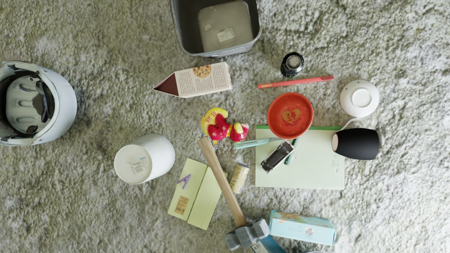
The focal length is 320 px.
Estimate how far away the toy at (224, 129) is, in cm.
91.8
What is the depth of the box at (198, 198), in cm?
96.3
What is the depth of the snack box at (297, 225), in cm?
90.5
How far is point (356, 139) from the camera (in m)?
0.828
